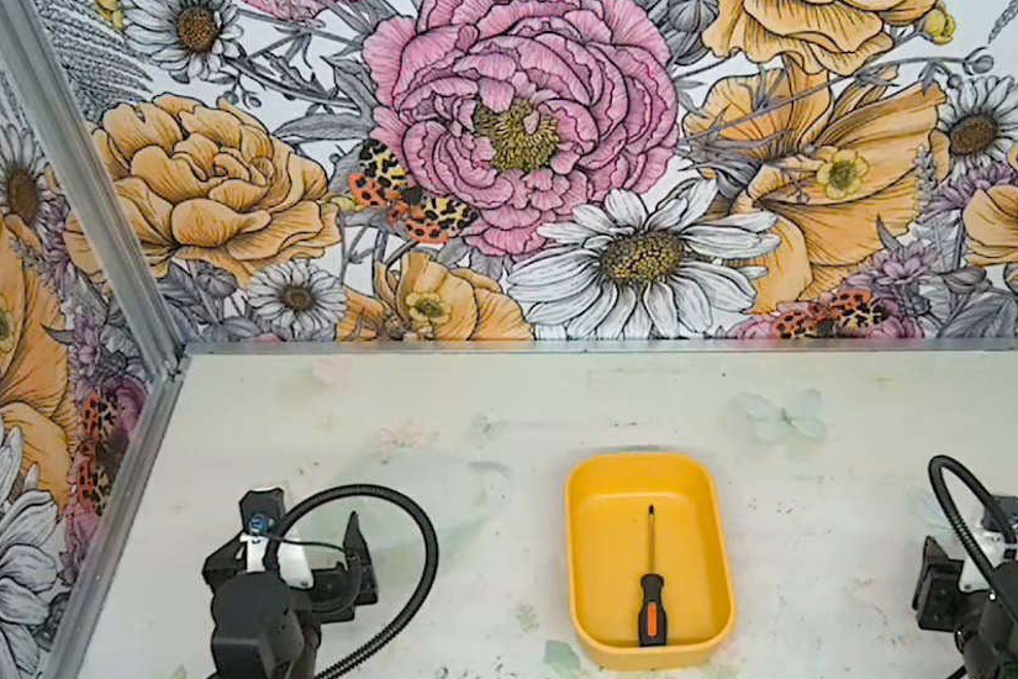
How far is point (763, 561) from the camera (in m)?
1.019
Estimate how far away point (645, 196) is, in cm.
110.5
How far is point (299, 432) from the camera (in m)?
1.154
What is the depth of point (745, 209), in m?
1.121
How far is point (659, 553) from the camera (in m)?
1.032
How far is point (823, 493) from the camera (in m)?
1.089
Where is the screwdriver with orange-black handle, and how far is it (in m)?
(653, 631), 0.944 m
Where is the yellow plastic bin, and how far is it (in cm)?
(608, 525), 105.4 cm
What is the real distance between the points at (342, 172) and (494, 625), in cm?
54.1
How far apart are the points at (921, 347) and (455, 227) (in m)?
0.648
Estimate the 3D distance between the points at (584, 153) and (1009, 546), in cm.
60.9
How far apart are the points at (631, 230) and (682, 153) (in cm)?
11.6
